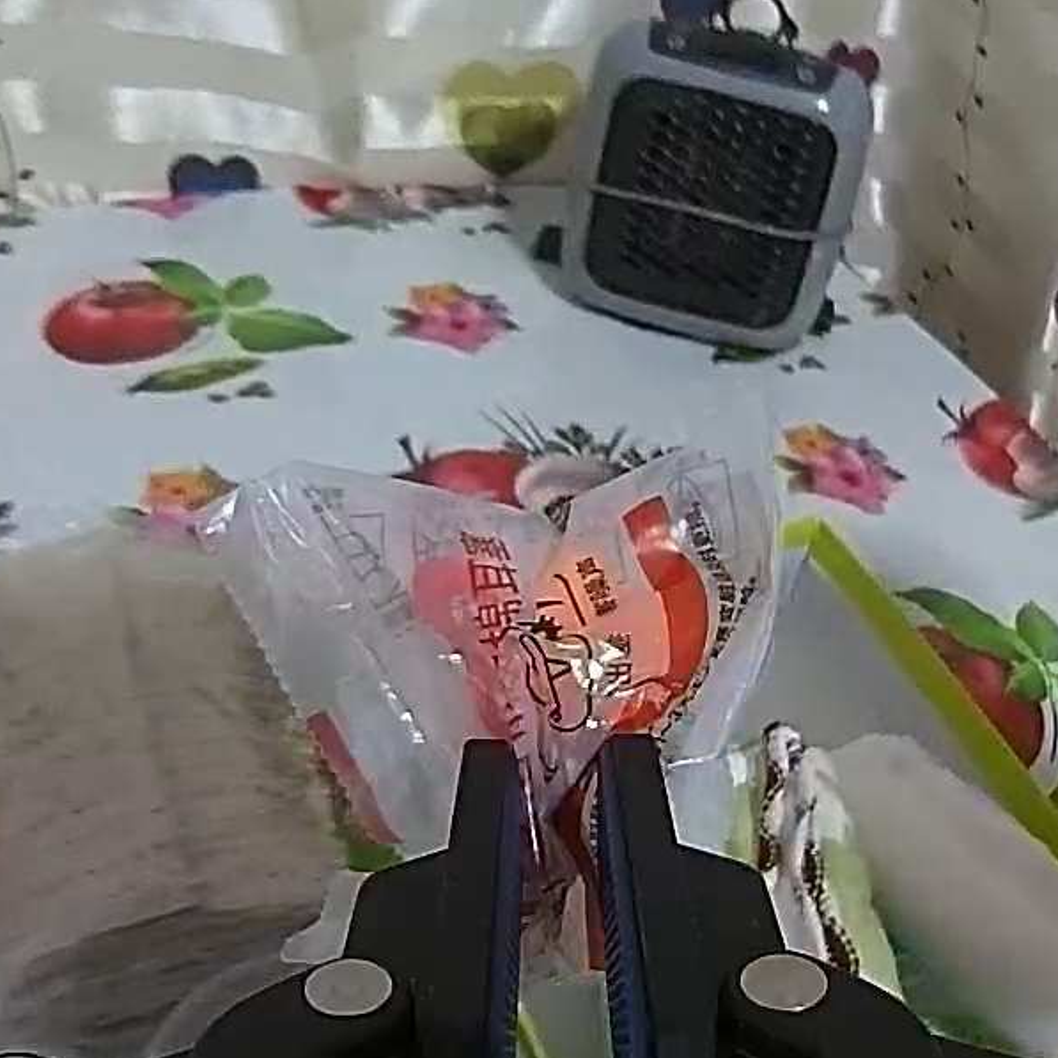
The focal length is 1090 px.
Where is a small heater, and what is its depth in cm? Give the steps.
Position in the image: (709, 199)
Edges: (578, 130), (849, 215)
Apparent size = sqrt((849 - 578)^2 + (215 - 130)^2) = 284 px
Physical size: about 11.9 cm
Distance = focal length * physical size / apparent size = 1090 * 11.9 / 284 = 45.7 cm
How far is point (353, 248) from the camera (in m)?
0.508
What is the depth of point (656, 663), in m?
0.131
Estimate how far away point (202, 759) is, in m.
0.208
